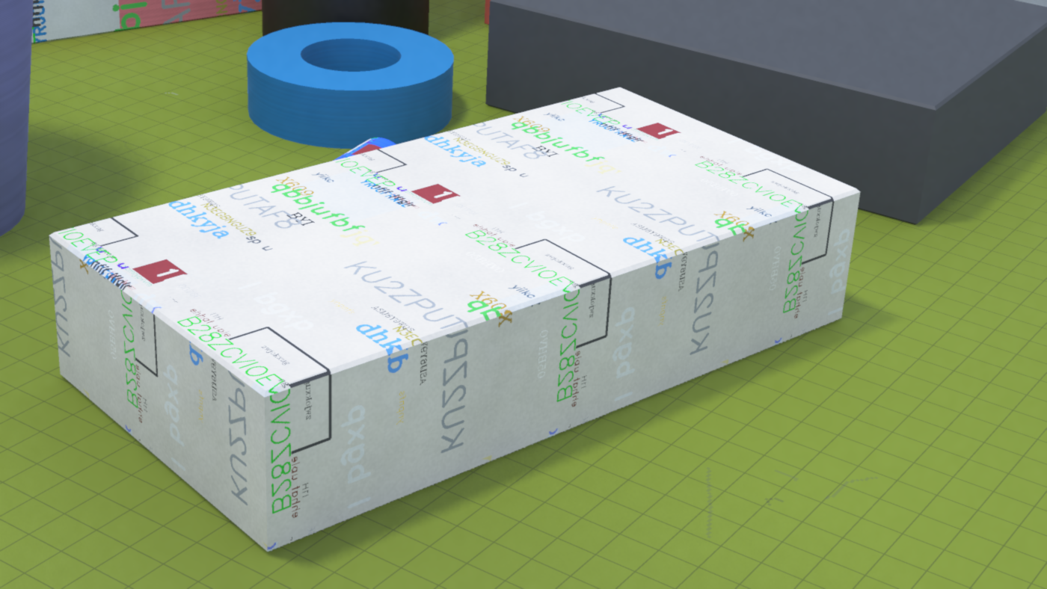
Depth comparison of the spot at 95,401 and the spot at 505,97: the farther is the spot at 505,97.
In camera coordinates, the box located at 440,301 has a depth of 0.365m.
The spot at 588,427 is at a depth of 0.394m.
